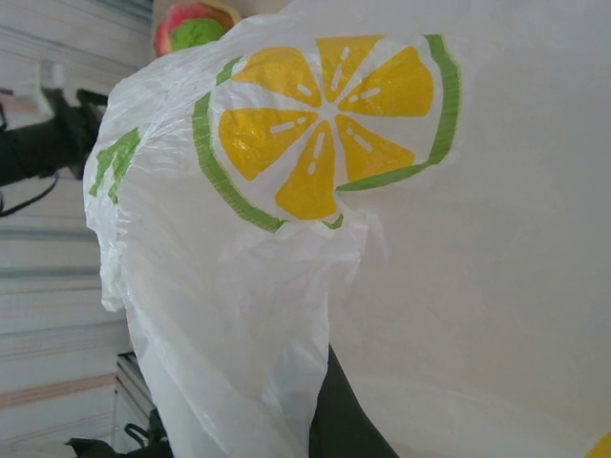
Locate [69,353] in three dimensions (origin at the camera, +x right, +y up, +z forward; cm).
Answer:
(-45.4, -24.6, 72.3)

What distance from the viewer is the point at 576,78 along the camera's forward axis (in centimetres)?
20.0

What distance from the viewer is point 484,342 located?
22.8 centimetres

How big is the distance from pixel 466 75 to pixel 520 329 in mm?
154

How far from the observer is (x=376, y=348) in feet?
0.83

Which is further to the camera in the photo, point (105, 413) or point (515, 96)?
point (105, 413)

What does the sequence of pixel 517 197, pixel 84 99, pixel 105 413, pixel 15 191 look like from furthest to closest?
pixel 105 413, pixel 15 191, pixel 84 99, pixel 517 197

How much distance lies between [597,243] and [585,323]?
41mm

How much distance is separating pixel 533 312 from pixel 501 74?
140 millimetres

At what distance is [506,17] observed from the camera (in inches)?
8.89

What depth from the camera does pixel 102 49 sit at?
0.71 metres

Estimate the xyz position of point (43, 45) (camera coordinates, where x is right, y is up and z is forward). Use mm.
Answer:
(-454, 317, 651)

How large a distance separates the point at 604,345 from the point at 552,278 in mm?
39

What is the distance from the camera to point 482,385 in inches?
8.76

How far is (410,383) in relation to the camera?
9.48 inches

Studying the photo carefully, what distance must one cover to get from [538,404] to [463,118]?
0.17 m

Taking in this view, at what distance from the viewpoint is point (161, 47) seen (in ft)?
1.64

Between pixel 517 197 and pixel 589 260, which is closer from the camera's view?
pixel 589 260

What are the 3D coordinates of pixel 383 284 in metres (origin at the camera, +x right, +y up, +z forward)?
(0.056, -0.041, 0.265)

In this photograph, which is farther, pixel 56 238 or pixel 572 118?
pixel 56 238

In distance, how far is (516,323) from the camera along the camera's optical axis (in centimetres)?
21.5

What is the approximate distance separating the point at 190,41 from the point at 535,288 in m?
0.40

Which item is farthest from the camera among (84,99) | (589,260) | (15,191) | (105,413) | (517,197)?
(105,413)
